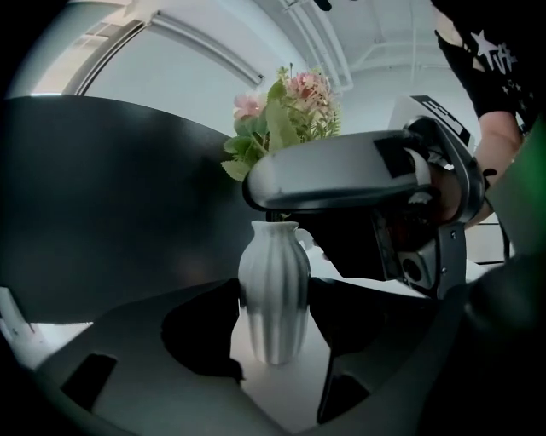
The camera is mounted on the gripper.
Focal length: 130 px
Question: ok so the white ribbed vase at (273, 299) and point (246, 238), which one is further away from the camera in this shot
Answer in a sentence.
Answer: Between the white ribbed vase at (273, 299) and point (246, 238), the object deeper in the scene is point (246, 238).

Question: Range to point (235, 246)? Answer in a sentence.
Answer: Point (235, 246) sits 0.190 meters from the camera.

Question: depth of point (317, 282)
Answer in a sentence.
Answer: The depth of point (317, 282) is 0.078 meters.

Question: Is point (235, 198) at less than 0.3 meters from the camera? Return a boolean.
Answer: True

Question: Is it point (193, 110) or point (252, 246) that's farther from the camera? Answer in a sentence.
Answer: Comparing point (252, 246) and point (193, 110), the more distant object is point (193, 110).

Question: Less than 0.1 meters from the camera: is that where point (307, 281) is? Return a boolean.
Answer: True

Question: How far does the white ribbed vase at (273, 299) sit from point (307, 281)? Answer in a sentence.
Answer: The white ribbed vase at (273, 299) lies at a distance from point (307, 281) of about 0.026 meters.

